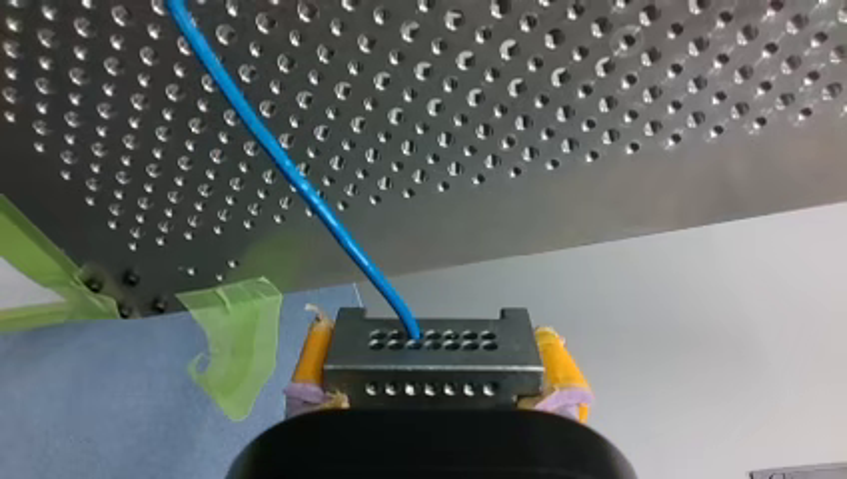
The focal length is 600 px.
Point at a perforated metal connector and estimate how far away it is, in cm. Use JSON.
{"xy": [472, 366], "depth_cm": 11.0}
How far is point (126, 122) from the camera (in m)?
0.31
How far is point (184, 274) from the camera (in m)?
0.40
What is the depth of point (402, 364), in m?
0.11
